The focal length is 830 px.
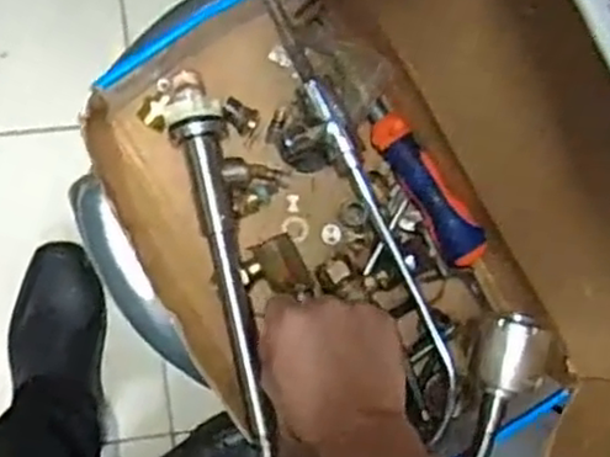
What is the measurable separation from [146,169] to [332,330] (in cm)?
17.7

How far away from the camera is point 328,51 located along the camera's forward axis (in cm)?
58.2

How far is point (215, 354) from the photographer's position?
0.560 metres

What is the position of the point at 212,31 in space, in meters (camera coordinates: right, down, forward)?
(-0.064, -0.136, 0.585)

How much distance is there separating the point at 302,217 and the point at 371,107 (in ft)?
0.310

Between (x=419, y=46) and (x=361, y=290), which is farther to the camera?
(x=361, y=290)

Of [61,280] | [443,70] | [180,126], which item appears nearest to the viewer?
[443,70]

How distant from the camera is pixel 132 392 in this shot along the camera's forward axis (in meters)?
1.050

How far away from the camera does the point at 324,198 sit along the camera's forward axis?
0.612 m

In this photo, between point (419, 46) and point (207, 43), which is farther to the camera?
point (207, 43)

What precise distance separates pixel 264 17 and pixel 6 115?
1.819 ft

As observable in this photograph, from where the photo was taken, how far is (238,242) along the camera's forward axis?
1.988ft

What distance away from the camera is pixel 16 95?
1.035 m

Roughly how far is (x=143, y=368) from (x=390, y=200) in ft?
1.833

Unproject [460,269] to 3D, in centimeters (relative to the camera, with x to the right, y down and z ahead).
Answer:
(11.2, 2.9, 59.7)

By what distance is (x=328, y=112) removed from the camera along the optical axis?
1.889 ft

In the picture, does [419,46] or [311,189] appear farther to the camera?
[311,189]

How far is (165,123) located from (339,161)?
12.3cm

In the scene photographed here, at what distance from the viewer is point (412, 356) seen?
0.607 meters

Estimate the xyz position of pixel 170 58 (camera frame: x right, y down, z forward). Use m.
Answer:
(-0.091, -0.116, 0.576)

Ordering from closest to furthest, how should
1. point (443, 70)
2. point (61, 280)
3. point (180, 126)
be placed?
point (443, 70) → point (180, 126) → point (61, 280)

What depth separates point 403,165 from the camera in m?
0.584

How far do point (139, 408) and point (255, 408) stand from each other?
538 millimetres
